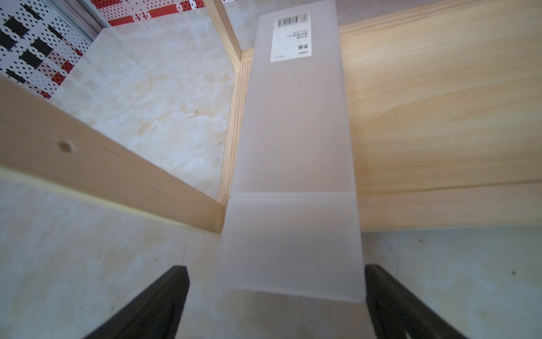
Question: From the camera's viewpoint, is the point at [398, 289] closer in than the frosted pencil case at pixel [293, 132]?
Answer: yes

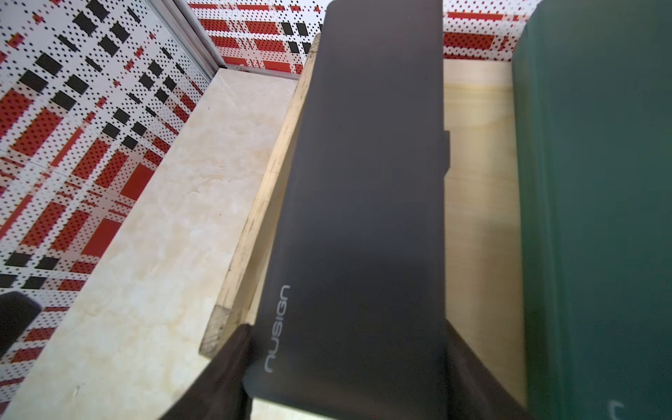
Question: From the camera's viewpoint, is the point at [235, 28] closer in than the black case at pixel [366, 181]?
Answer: no

